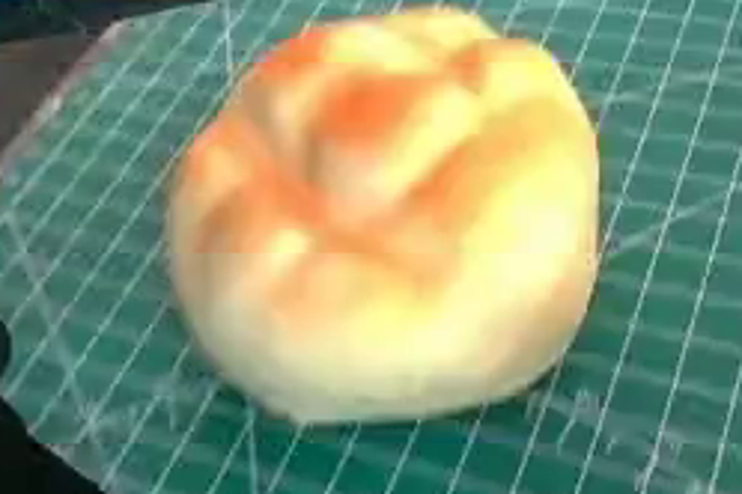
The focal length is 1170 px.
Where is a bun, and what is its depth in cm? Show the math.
Pixel: (385, 212)
Endpoints: (165, 253), (600, 184)
Size in the image = sqrt((600 - 165)^2 + (253 - 184)^2) = 440 px
Actual size: about 7.5 cm
Distance from the camera = focal length * actual size / size in the image = 1170 * 7.5 / 440 = 19.9 cm
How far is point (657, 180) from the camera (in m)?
0.233
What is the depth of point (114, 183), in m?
0.264
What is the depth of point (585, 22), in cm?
27.3
